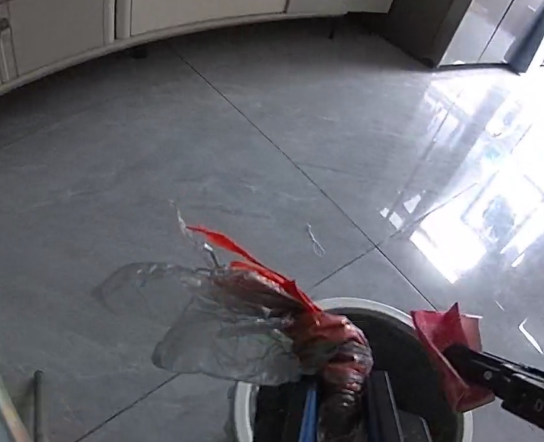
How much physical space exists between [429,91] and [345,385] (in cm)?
150.4

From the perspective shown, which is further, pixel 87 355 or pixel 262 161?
pixel 262 161

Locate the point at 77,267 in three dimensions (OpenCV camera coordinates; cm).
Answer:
(-38.0, 7.4, 67.4)

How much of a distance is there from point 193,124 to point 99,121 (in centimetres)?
26.3

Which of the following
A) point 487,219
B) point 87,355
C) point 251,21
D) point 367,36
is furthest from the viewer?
point 367,36

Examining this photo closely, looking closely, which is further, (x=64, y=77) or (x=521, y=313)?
(x=64, y=77)

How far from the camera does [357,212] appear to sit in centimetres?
87.0

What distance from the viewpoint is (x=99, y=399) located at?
0.530 m

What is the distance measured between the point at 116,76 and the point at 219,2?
1.273ft

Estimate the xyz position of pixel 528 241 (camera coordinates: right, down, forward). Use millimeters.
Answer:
(735, 38, 934)

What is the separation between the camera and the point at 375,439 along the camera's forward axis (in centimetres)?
7.7

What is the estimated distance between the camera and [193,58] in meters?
1.210

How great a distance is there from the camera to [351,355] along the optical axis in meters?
0.118

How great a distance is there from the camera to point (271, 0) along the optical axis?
1.185 meters

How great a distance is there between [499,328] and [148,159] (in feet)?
2.960

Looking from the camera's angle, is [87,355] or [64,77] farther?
[64,77]

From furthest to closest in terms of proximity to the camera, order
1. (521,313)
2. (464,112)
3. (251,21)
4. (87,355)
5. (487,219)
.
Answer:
(464,112), (251,21), (487,219), (521,313), (87,355)

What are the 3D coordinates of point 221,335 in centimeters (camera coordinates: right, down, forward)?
(-1.9, 4.1, 13.4)

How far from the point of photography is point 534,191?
1117 millimetres

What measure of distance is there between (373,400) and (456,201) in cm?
100.3

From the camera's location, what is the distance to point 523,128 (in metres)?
1.416

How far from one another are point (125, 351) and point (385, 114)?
3.339 ft

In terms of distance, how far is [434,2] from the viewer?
53.00 inches
